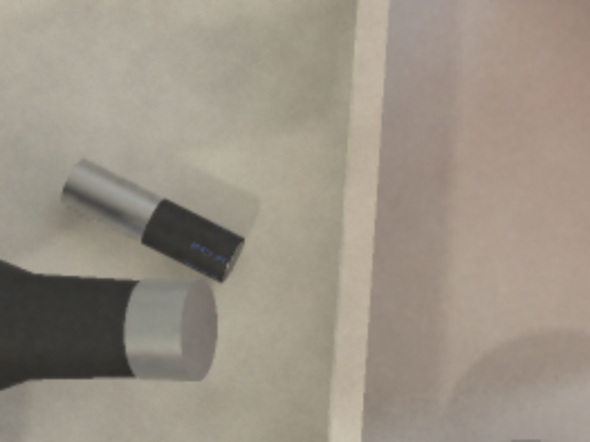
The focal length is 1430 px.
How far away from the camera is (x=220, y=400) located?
514 millimetres

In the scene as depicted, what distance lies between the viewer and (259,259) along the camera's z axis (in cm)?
52.5

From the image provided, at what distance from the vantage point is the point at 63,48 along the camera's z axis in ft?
1.783

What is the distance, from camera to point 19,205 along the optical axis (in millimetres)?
530
